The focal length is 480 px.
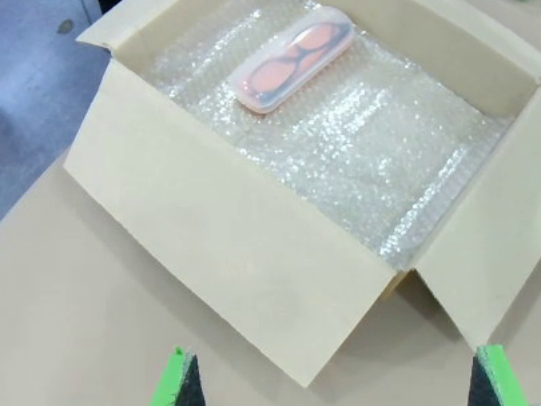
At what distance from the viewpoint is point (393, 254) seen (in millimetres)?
439

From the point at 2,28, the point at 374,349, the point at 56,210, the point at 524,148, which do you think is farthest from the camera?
the point at 2,28

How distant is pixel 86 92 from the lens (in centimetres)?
166.6

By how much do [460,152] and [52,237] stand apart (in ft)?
1.469

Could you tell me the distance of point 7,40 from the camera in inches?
71.90

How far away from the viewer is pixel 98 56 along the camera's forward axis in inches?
68.25

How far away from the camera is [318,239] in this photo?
37.5cm

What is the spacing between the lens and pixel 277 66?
527mm

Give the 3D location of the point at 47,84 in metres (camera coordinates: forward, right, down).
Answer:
(1.702, -0.864, -0.458)

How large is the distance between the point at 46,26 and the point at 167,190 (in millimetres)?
1816

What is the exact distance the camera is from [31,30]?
1.836 meters

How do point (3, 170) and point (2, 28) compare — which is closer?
point (3, 170)

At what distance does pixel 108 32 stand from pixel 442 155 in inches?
15.13

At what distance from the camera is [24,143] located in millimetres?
1599

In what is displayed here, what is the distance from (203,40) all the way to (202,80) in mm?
51

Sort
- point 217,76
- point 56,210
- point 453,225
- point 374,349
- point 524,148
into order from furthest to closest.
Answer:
point 217,76, point 56,210, point 374,349, point 524,148, point 453,225

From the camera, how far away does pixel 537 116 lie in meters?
0.401

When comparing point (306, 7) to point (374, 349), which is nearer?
point (374, 349)

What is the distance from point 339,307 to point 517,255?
17.6cm

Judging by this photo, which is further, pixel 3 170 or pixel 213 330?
pixel 3 170

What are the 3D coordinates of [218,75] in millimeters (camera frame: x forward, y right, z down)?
(547, -62, -148)

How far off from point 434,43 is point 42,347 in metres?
0.529

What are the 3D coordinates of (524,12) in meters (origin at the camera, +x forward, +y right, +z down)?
(0.586, 0.353, -0.277)
